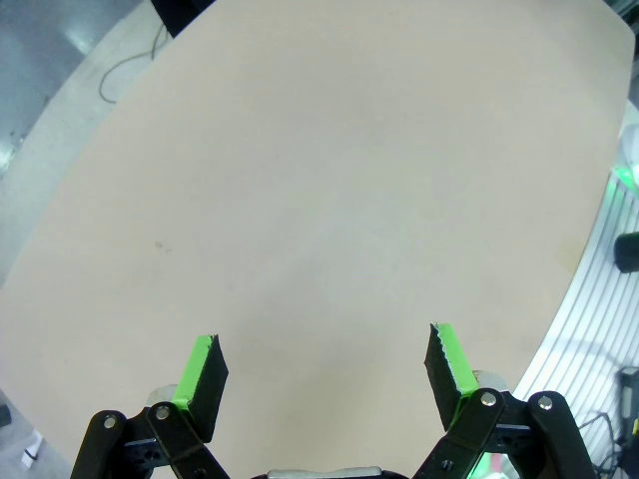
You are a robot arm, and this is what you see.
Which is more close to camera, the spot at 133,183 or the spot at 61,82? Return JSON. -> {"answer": "spot at 133,183"}
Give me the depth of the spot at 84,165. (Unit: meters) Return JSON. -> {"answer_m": 0.38}
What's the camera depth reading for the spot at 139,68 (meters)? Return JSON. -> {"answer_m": 1.33}
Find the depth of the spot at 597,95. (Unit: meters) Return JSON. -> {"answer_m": 0.43}
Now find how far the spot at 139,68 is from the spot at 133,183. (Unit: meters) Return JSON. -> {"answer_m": 1.32}
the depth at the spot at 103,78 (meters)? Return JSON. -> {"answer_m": 1.32}
